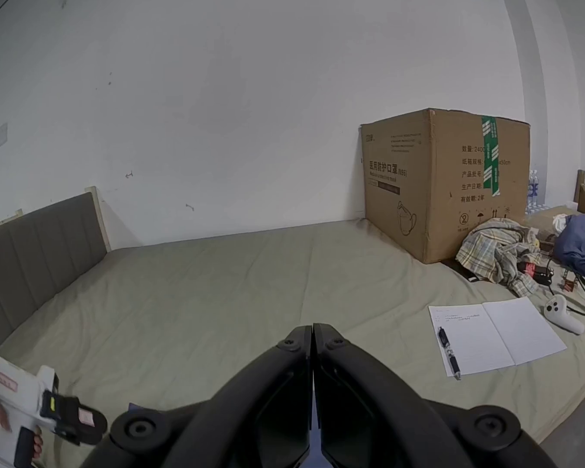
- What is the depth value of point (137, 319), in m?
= 0.60
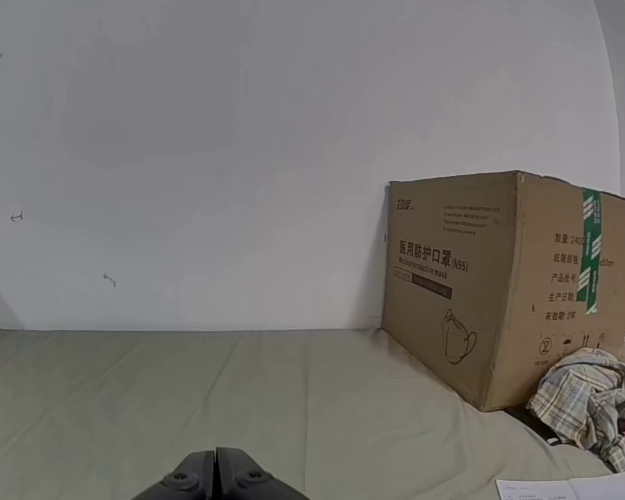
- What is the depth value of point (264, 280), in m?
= 1.20
